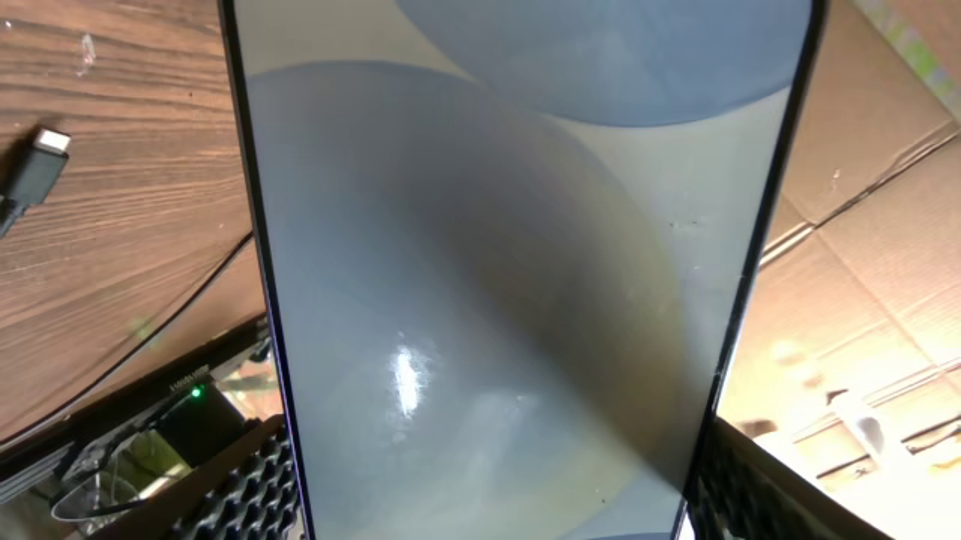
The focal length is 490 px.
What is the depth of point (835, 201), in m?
0.753
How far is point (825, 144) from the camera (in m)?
0.734
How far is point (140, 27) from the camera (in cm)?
15.5
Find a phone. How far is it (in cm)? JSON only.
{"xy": [515, 152], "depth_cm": 6.7}
